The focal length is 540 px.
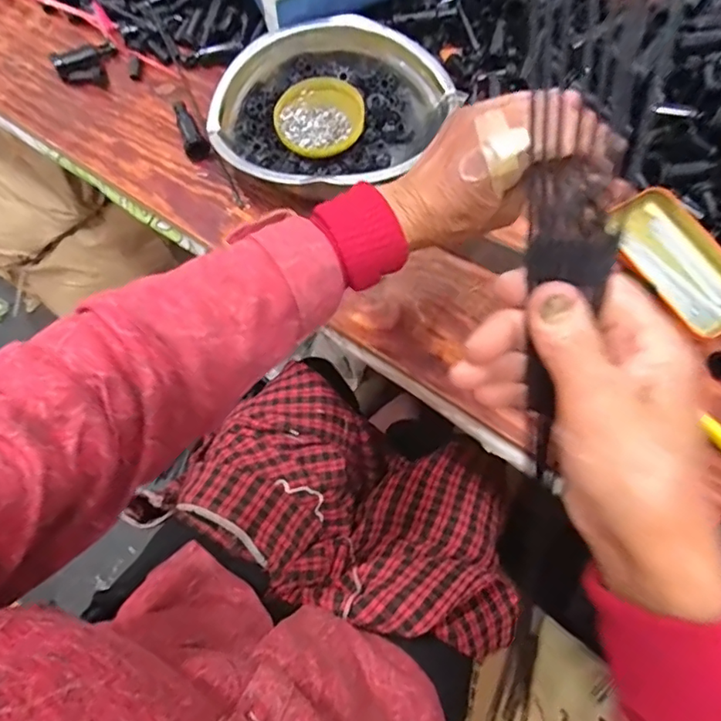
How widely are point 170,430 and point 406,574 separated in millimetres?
336

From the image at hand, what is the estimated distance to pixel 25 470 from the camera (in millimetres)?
238

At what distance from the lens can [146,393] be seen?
0.976 ft

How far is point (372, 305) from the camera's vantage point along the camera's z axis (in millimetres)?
485

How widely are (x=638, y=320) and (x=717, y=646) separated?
0.452 feet

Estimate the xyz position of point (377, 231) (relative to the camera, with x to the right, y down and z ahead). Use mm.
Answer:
(10, -81, 339)

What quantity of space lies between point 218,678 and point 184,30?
621mm

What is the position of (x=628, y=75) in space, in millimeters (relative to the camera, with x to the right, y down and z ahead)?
(269, -286, 543)

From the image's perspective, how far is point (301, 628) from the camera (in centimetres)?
43.6

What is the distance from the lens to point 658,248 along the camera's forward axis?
0.51 meters

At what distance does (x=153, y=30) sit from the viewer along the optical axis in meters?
0.59

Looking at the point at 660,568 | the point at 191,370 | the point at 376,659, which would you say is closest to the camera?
the point at 660,568

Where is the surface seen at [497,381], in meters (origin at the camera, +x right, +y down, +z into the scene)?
(0.065, 0.010, 0.256)

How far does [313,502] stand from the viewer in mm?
622

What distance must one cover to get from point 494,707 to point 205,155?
90.2 centimetres

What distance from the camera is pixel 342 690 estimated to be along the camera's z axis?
407mm

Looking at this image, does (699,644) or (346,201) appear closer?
(699,644)

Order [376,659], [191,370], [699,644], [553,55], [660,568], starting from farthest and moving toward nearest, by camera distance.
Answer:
[553,55]
[376,659]
[191,370]
[699,644]
[660,568]

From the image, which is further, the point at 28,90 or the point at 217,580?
the point at 28,90

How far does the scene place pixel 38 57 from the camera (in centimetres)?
60.3

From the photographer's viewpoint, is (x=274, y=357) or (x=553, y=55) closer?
(x=274, y=357)

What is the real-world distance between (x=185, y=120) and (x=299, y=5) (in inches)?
6.13

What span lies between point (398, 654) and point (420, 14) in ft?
2.13
